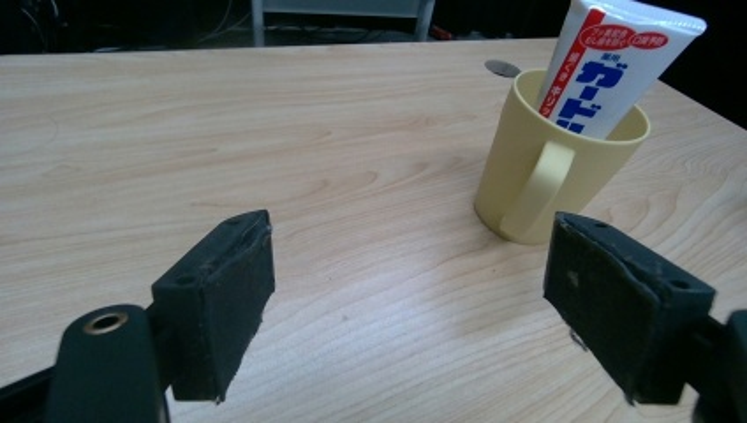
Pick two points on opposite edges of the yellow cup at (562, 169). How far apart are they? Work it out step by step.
Physical size ≈ 7.2 cm
Edges: (493, 142), (603, 185)
Size in the image = √((603 − 493)² + (185 − 142)²) = 118 px
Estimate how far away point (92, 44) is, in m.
1.484
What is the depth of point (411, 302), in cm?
23.8
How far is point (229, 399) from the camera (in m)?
0.185
